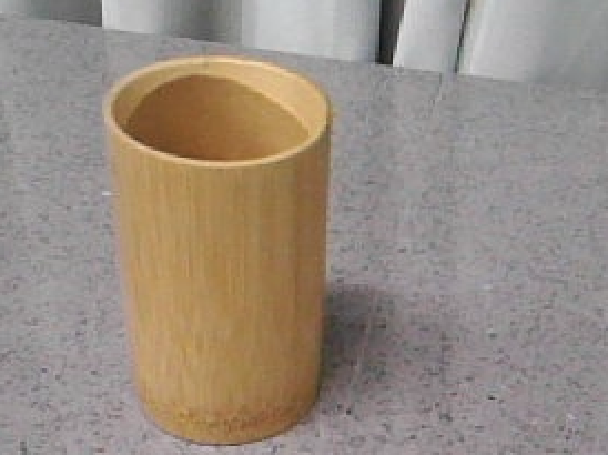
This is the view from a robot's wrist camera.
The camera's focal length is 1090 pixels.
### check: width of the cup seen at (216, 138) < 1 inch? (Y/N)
N

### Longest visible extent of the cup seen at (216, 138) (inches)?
5.8

